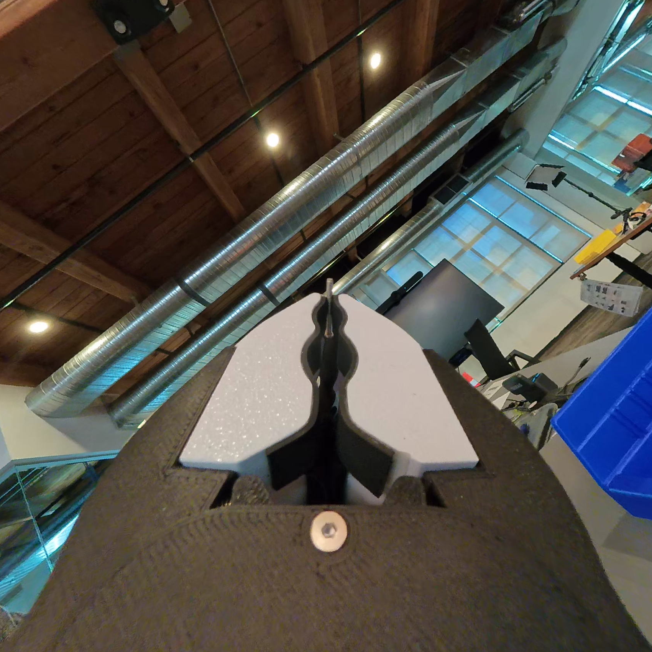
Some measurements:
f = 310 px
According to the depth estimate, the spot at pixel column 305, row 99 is 2.81m from the camera.
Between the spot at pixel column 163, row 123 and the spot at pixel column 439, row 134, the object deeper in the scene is the spot at pixel column 439, row 134.
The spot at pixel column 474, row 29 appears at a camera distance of 3.45m.
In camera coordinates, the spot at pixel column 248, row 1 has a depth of 2.05m.
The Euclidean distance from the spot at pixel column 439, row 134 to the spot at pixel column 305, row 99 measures 1.78m.
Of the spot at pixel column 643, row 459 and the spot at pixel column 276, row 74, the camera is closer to the spot at pixel column 643, row 459.
